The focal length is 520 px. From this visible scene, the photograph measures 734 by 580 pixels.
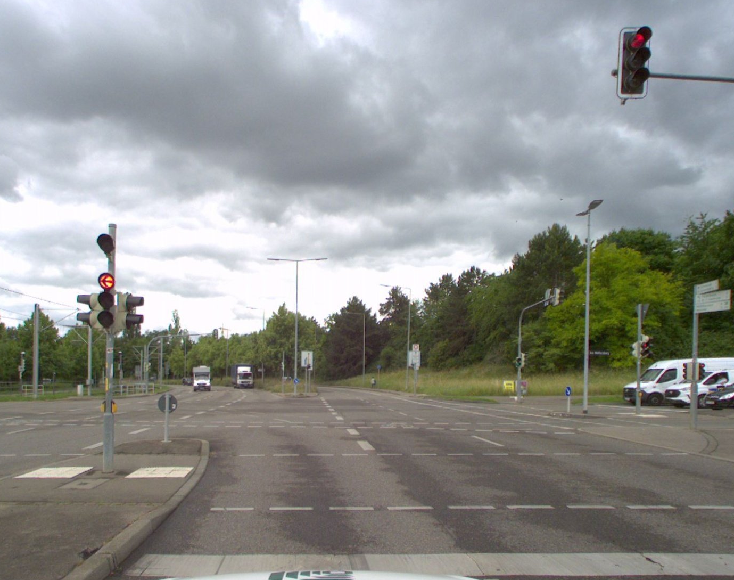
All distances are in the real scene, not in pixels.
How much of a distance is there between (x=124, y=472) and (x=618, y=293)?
47.7m

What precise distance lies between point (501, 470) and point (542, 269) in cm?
4972

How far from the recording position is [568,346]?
49.6 meters

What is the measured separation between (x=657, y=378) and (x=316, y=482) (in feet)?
94.3

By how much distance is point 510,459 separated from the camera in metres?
9.38

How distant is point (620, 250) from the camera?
174ft

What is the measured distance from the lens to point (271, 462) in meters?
8.76

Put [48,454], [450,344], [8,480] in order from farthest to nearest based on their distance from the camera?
[450,344], [48,454], [8,480]

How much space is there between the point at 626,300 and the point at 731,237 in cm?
1287

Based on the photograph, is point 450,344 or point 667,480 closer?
point 667,480

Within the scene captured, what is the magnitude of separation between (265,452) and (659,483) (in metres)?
6.58

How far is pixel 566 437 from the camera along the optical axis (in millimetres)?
13180

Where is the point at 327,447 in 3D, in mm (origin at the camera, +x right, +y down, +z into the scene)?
(-886, 3316, 10641)

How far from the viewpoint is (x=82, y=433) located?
43.0 ft

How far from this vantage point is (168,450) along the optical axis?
9.63m

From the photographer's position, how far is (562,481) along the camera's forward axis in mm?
7498

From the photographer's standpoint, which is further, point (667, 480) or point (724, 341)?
point (724, 341)

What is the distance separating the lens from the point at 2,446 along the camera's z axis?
10675 millimetres

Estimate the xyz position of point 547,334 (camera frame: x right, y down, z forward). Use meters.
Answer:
(16.50, 4.42, 50.60)

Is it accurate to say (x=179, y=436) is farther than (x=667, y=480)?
Yes

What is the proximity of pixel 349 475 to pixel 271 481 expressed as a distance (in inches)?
48.6

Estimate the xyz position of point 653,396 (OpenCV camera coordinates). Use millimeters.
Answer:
(15635, 6017, 30247)

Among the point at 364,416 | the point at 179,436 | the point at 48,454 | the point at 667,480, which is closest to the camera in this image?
the point at 667,480
